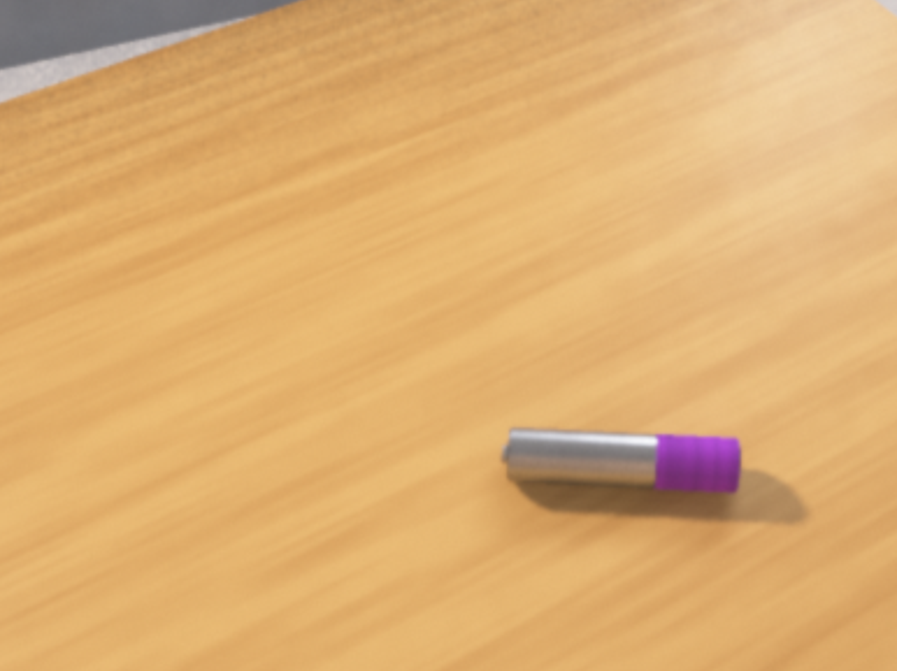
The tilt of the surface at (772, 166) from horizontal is 0°.
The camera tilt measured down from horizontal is 50°.
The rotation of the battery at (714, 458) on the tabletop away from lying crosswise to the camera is 5°.
